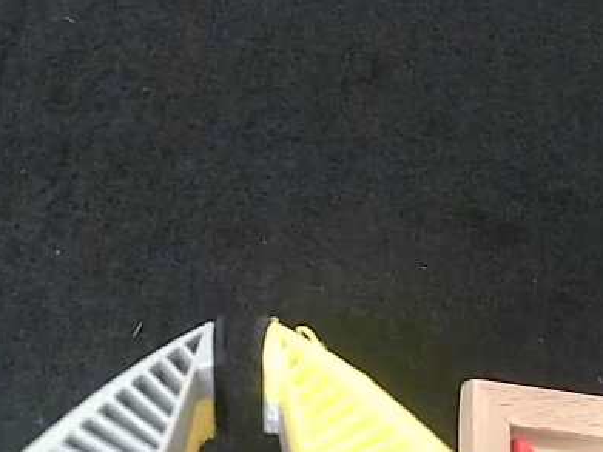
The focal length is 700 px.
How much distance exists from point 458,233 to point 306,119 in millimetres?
55

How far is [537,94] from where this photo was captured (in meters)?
0.224

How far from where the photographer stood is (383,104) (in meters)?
0.213

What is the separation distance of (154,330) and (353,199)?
6.6cm

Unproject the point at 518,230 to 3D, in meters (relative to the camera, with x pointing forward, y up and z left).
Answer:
(0.204, -0.001, -0.062)

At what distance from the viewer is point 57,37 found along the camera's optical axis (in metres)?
0.202

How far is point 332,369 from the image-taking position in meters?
0.123

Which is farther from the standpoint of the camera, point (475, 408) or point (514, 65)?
point (514, 65)

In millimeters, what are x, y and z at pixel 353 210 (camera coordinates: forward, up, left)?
(197, 4, -15)

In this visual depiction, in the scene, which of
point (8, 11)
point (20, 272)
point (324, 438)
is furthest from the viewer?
point (8, 11)

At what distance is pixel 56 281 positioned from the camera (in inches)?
6.87

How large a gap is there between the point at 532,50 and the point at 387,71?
0.050 metres

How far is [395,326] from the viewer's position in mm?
186

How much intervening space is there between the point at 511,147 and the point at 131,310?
121 mm

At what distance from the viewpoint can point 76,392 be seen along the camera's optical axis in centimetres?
16.5

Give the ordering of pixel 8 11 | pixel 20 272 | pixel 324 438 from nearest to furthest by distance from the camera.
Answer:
pixel 324 438
pixel 20 272
pixel 8 11

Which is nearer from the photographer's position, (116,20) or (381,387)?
(381,387)

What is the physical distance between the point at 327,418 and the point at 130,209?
9.7 centimetres

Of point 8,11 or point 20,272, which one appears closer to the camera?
point 20,272

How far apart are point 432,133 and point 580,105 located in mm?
51

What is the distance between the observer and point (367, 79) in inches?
8.48

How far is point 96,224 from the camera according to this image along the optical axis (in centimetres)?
18.2

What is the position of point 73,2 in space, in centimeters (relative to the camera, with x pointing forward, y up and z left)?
(20.8, 6.7, 6.8)
